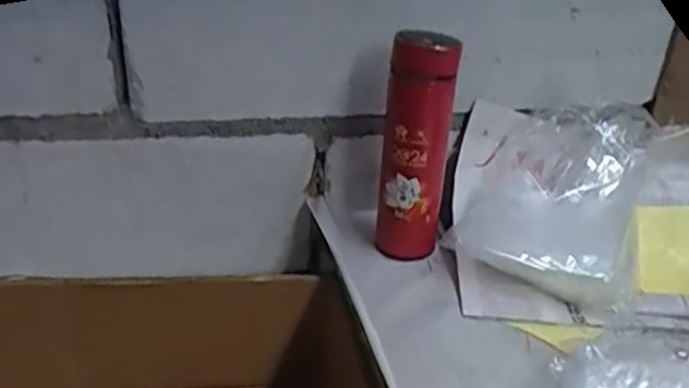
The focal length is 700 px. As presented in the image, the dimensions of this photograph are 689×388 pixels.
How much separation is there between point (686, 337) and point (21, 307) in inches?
25.16

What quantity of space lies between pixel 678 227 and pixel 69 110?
0.661 m

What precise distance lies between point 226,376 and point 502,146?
428mm

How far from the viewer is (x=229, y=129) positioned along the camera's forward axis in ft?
2.660

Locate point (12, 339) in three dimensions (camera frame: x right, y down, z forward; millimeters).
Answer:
(-324, 142, 684)

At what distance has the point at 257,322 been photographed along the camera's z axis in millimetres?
772

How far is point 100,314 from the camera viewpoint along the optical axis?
27.68 inches

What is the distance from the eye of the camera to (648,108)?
881 mm

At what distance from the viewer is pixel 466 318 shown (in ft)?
2.195

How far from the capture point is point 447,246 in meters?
0.735

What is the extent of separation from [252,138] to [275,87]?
0.095 metres

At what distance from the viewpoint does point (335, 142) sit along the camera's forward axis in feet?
2.713

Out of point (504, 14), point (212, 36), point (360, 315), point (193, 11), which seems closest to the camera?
point (193, 11)

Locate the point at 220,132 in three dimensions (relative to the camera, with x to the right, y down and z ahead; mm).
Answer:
(-143, -71, 812)

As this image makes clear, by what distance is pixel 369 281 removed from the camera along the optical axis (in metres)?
0.716

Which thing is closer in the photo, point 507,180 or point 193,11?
point 193,11

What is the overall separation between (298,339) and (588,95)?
477mm

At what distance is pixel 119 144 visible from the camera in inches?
27.68

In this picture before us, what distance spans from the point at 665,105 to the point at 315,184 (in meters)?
0.460

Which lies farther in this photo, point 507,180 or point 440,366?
point 507,180

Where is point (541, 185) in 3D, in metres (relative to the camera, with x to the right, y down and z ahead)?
(0.234, -0.010, 0.833)

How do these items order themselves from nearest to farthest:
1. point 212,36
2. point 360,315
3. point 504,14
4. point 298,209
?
1. point 212,36
2. point 360,315
3. point 504,14
4. point 298,209

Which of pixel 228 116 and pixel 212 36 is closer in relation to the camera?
pixel 212 36
